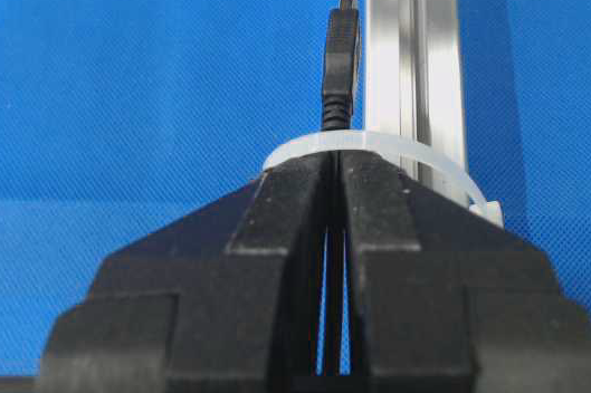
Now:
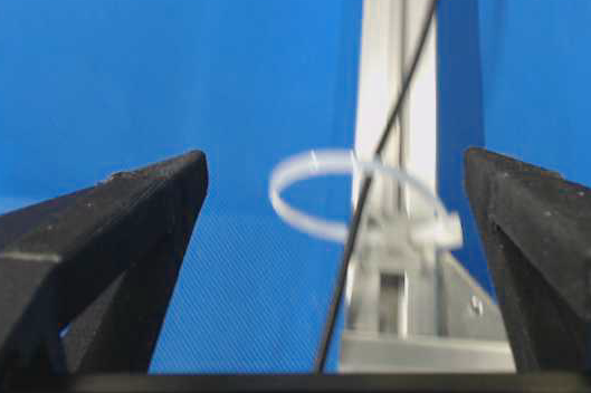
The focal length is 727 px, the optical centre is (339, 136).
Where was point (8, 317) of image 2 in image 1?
on the gripper
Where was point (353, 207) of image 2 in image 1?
hidden
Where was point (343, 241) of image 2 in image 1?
hidden
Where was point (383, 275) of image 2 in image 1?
hidden
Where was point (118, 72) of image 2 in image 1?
[70, 51]
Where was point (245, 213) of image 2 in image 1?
hidden
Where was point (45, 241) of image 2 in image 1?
on the gripper
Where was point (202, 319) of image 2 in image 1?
hidden
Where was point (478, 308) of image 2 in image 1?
hidden
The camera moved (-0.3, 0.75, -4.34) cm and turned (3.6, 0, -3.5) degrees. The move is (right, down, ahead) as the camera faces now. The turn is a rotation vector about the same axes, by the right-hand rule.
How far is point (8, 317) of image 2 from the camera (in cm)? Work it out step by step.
Match in image 1: it moves with the camera, so can't triangulate
Estimated depth ≈ 7.2 cm
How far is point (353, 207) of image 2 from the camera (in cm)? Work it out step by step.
Match in image 1: hidden, so can't triangulate
Estimated depth ≈ 27.3 cm
